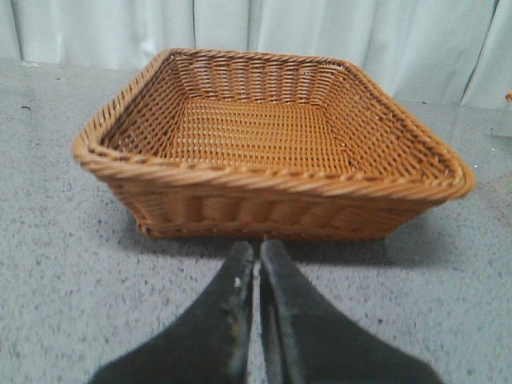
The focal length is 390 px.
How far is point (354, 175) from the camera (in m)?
0.221
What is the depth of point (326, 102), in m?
0.495
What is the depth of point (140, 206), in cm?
23.7
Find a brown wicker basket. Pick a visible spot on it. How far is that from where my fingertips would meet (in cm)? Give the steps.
Where the fingertips would meet: pixel (255, 288), depth ≈ 11.6 cm
Brown wicker basket: pixel (272, 171), depth ≈ 21.7 cm
Forward = object depth − fingertip depth = 21.7 − 11.6 = 10.1 cm
Right of the fingertips ≈ 0.9 cm
Down from the fingertips ≈ -3.5 cm
Total distance = √(forward² + right² + down²) = √(10.1² + 0.9² + (-3.5)²) = 10.7 cm
